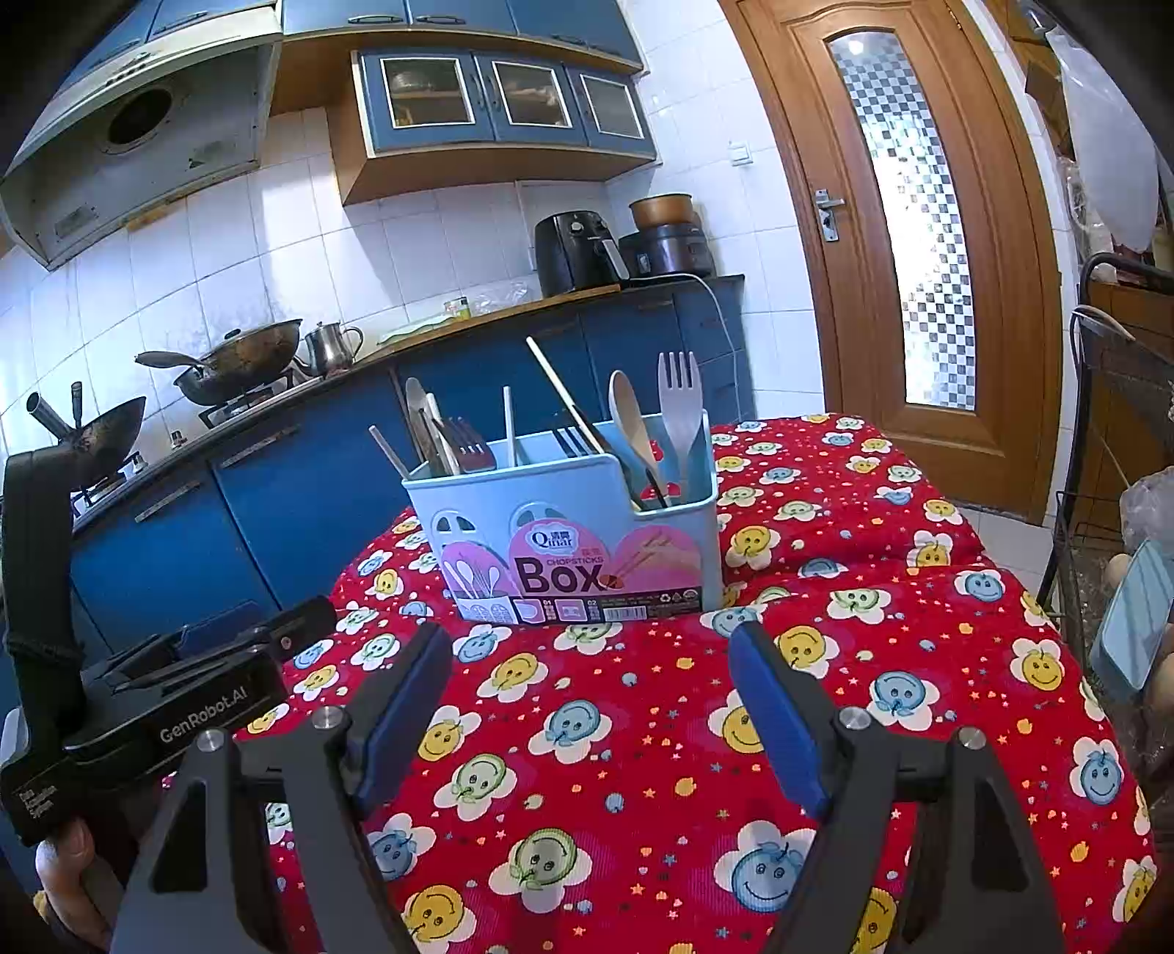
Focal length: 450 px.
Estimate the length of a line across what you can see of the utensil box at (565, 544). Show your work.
Physical size ≈ 11.9 cm
Edge pixels: (556, 441), (573, 623)
Size in pixels = √((573 - 556)² + (623 - 441)²) = 183 px
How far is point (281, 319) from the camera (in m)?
0.938
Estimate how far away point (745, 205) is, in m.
1.222
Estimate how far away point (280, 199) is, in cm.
82.2
